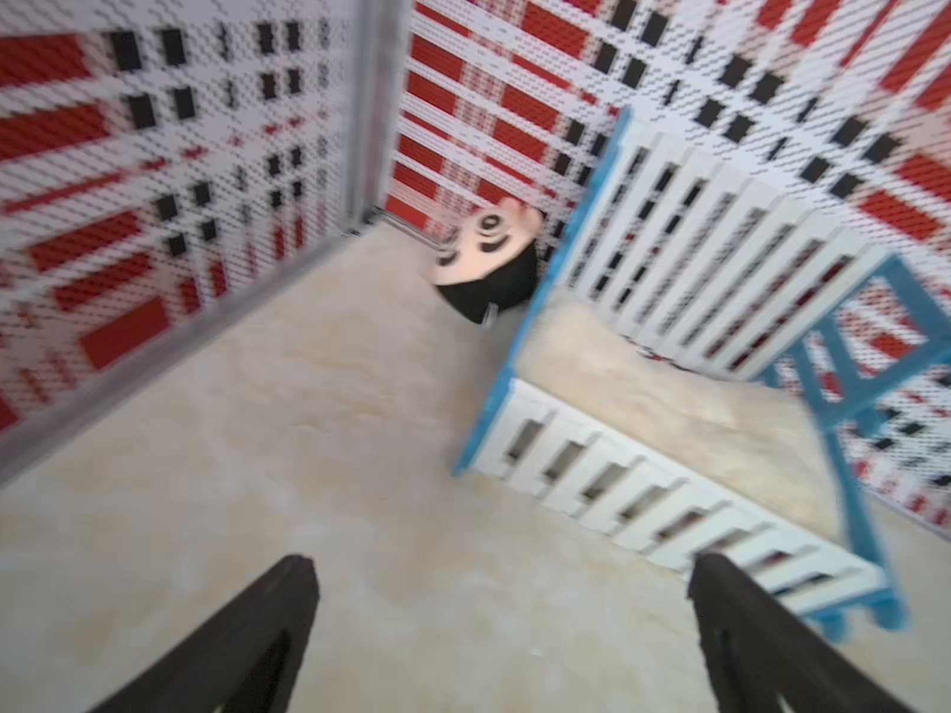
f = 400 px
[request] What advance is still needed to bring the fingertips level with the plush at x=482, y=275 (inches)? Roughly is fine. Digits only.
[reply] 12
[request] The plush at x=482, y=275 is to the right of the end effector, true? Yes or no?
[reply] no
